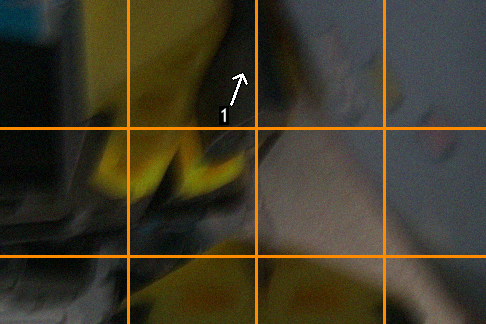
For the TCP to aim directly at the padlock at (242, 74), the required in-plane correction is 0.005 metres to the left and 0.048 metres up.
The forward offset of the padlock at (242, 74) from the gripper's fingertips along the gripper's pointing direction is 0.008 metres.
